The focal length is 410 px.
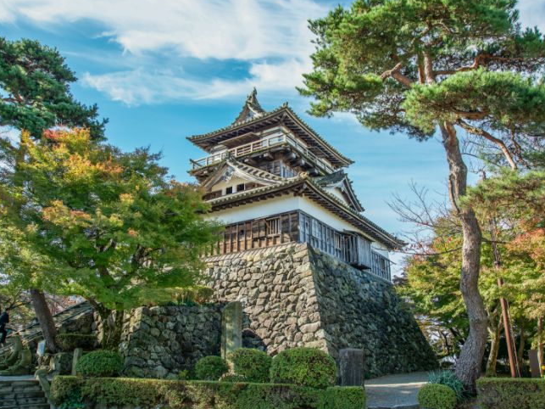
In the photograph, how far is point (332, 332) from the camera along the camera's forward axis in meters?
15.9

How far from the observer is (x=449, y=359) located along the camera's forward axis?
26.9 meters

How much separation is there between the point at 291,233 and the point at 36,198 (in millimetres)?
9923

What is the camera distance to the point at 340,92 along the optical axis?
13195 millimetres

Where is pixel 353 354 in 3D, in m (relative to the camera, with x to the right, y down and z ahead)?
(2.18, 4.05, 11.27)

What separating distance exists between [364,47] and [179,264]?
348 inches

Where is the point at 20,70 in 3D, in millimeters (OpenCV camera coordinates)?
(-10545, -5590, 17089)

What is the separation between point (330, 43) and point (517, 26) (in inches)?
205

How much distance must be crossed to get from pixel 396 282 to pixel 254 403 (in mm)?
21621

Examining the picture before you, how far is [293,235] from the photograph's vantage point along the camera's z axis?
18062mm

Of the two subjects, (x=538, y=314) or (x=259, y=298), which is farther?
(x=259, y=298)

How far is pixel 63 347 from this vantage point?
15.0 metres

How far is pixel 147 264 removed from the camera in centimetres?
1928

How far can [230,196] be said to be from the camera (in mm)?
19603

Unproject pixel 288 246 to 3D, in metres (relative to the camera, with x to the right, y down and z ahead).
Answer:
(0.69, 1.82, 17.97)

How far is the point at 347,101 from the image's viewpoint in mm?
13421

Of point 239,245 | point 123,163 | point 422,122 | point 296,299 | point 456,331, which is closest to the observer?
point 422,122

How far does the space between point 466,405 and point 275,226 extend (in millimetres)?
10455

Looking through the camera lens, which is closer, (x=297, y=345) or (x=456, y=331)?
(x=297, y=345)

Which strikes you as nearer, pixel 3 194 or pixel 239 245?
pixel 3 194

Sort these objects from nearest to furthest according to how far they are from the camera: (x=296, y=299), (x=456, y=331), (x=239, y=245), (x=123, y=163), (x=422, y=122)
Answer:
(x=422, y=122) < (x=123, y=163) < (x=296, y=299) < (x=239, y=245) < (x=456, y=331)

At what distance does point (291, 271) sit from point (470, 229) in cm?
763

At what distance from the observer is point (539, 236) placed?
12256mm
